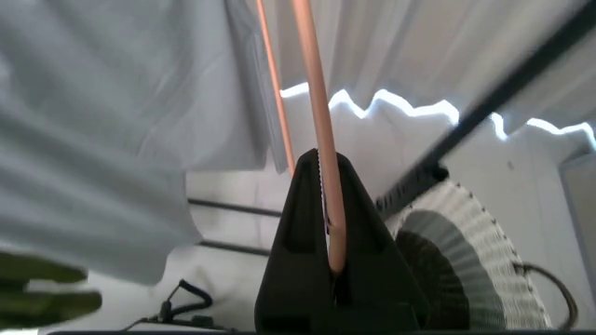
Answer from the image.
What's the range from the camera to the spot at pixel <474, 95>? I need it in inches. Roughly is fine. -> 45
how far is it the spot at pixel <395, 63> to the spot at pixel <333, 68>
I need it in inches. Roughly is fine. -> 9
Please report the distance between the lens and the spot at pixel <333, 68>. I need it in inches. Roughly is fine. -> 43
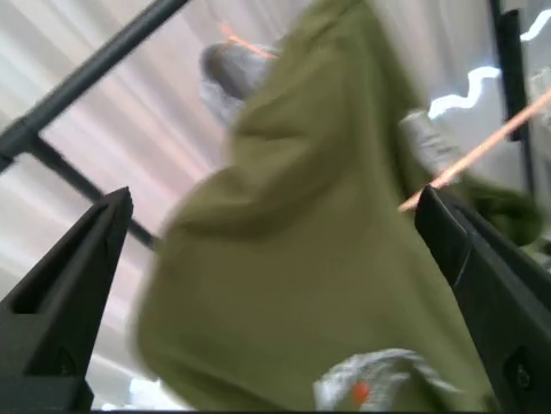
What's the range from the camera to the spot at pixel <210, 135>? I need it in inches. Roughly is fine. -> 47
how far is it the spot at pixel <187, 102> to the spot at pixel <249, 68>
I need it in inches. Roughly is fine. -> 25
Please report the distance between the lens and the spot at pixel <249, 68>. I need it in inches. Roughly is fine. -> 20
